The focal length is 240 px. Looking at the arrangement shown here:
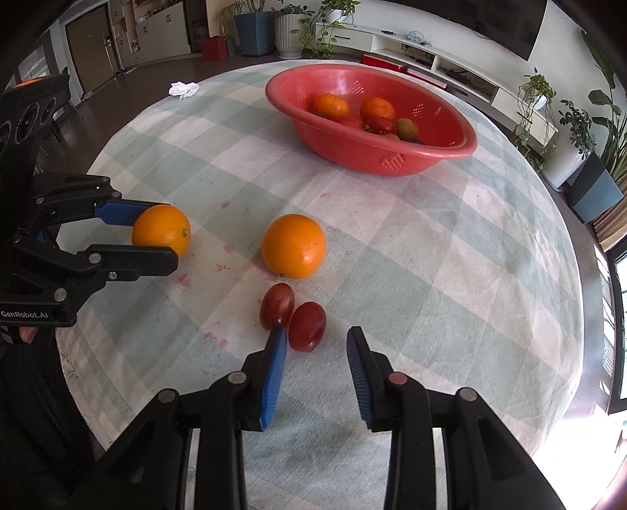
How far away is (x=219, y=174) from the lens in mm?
186

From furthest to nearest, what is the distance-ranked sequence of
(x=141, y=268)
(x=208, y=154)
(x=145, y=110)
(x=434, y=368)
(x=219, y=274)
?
(x=145, y=110) → (x=208, y=154) → (x=219, y=274) → (x=434, y=368) → (x=141, y=268)

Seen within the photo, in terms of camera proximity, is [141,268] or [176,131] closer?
[141,268]

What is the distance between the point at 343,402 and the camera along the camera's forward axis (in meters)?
0.117

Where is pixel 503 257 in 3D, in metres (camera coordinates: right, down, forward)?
(0.169, -0.014, 0.166)

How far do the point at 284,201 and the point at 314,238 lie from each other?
0.062 m

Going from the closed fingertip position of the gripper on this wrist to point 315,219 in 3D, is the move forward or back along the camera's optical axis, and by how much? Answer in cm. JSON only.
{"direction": "forward", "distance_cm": 4.0}

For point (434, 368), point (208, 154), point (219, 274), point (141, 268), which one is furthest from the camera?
point (208, 154)

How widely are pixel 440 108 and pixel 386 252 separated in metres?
0.189

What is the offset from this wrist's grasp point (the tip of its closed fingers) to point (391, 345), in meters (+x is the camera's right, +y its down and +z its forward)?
(0.045, 0.007, 0.004)

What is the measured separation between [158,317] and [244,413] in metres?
0.103

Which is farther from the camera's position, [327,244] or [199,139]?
[199,139]

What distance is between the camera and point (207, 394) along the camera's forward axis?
0.067 m

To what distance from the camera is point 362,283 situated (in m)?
0.149

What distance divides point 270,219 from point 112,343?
146 mm

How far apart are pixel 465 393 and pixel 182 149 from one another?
292mm

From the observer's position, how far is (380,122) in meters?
0.190

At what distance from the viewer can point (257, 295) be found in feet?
0.468

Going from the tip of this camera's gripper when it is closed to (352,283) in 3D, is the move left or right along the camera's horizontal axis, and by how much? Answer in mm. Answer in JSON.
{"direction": "right", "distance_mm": 23}

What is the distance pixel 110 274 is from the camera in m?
0.090

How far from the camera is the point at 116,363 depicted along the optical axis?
11.0 cm

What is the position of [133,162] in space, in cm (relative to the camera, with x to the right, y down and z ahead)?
(-20.8, -12.6, 19.5)

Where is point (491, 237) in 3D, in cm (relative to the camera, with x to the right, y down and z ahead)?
(16.1, -3.2, 17.4)

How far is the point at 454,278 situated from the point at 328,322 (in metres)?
0.098

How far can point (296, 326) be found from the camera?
12.3 cm

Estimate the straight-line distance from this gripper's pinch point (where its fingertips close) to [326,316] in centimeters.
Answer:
1.6

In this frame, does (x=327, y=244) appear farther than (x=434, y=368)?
Yes
